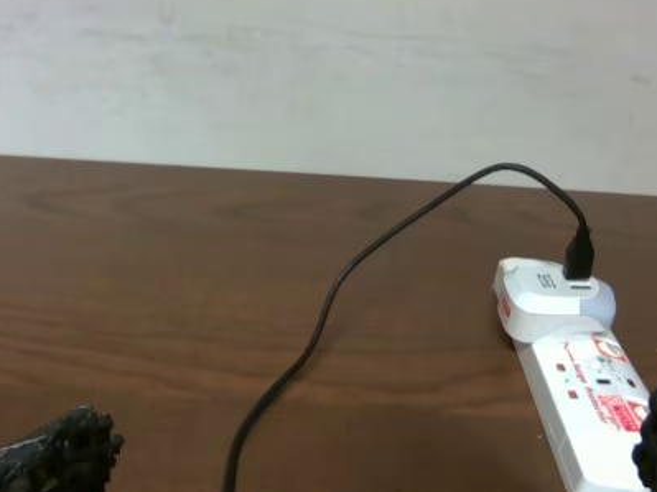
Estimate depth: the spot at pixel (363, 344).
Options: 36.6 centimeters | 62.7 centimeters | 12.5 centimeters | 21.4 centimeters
36.6 centimeters
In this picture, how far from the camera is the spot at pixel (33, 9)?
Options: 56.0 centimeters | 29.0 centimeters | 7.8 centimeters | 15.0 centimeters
56.0 centimeters
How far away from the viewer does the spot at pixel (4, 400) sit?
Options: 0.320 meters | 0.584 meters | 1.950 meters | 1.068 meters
0.320 meters
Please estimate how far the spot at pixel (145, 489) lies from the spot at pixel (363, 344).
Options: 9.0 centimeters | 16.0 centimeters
16.0 centimeters
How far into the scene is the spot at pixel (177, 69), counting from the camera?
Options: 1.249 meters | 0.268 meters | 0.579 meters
0.579 meters
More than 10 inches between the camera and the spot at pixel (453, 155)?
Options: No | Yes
Yes
